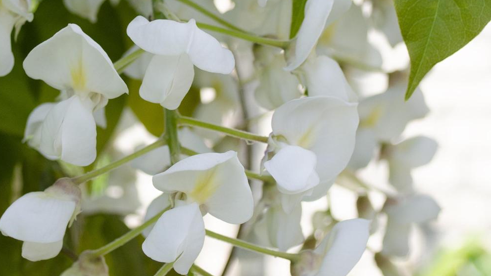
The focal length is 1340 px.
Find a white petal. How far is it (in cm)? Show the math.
Location: (74, 65)
Edge pixels: (32, 49), (126, 85)
Apparent size = sqrt((126 - 32)**2 + (85 - 49)**2) = 101 px
Real size ~ 1.9 cm
Depth = focal length * real size / apparent size = 1340 * 1.9 / 101 = 25.2 cm
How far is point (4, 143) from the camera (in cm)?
36.5
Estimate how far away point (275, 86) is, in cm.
29.1
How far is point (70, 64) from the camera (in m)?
0.256
